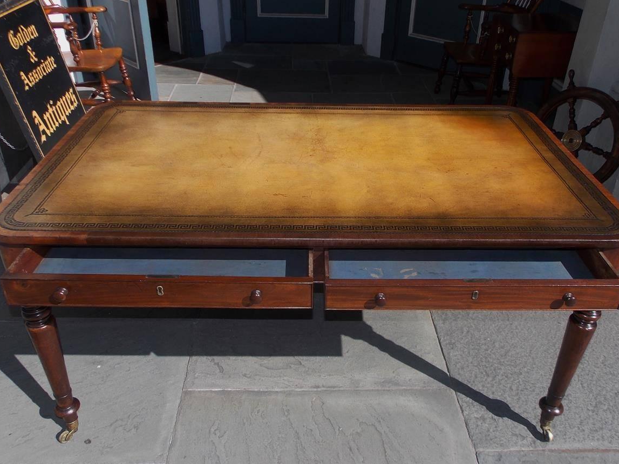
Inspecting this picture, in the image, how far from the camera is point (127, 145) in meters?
2.30

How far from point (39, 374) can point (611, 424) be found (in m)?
2.46

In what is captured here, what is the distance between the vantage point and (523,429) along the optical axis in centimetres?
231

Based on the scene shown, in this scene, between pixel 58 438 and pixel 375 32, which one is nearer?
pixel 58 438

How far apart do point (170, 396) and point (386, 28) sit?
213 inches

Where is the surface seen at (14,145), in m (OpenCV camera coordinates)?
(-1.66, -0.48, 3.26)

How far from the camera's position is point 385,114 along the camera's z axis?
2659 mm

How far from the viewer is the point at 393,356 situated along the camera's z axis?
2.68m

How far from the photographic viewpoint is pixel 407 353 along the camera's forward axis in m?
2.70

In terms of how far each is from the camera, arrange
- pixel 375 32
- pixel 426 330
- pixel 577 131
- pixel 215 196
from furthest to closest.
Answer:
pixel 375 32 > pixel 577 131 > pixel 426 330 > pixel 215 196

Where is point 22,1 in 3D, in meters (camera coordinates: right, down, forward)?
(-1.58, -1.27, 3.20)

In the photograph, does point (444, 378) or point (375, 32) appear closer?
point (444, 378)

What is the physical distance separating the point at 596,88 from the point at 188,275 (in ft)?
10.7

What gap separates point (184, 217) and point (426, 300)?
81 cm

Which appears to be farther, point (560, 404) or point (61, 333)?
point (61, 333)

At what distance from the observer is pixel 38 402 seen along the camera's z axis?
2.41 metres

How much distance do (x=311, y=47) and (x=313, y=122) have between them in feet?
16.5

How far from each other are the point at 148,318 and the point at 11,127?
54.7 inches

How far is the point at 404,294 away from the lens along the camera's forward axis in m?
1.77

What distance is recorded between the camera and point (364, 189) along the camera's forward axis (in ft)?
6.57

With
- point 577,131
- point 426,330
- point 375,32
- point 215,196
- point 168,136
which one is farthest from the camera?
point 375,32

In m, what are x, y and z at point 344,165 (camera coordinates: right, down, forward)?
(0.13, -0.25, 2.17)

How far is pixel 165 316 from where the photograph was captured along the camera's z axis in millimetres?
2912
